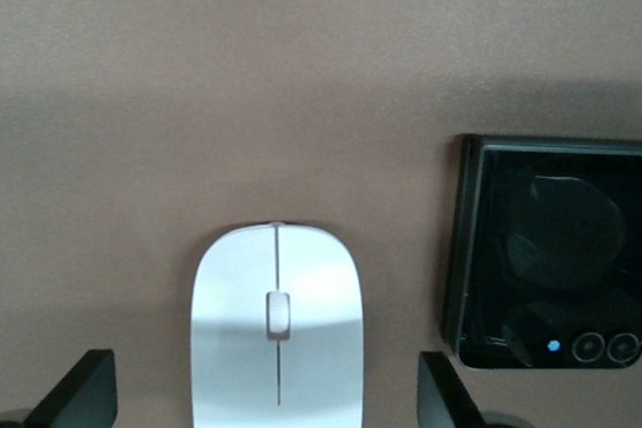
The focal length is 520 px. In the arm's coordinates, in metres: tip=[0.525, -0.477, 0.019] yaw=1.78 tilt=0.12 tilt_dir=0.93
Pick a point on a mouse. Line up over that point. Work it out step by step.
Mouse: pixel (275, 294)
Going straight down, the gripper lands at: (266, 375)
Error right in the image ~ 0.004 m
Error up in the image ~ 0.027 m
Image right, in the arm's axes = (cos(yaw), sin(yaw)) = (cos(1.78), sin(1.78)) = (-0.208, 0.978)
Image up, in the arm's axes = (-sin(yaw), cos(yaw)) = (-0.978, -0.208)
Move = error right * image right + error up * image up = 0.004 * (-0.208, 0.978) + 0.027 * (-0.978, -0.208) = (-0.027, -0.002) m
New position = tip + move = (0.525, -0.477) + (-0.027, -0.002) = (0.498, -0.479) m
Length of the move = sqrt((-0.027)**2 + (-0.002)**2) = 0.027 m
Already lined up (within 0.02 m)? 0.027 >= 0.02, so no
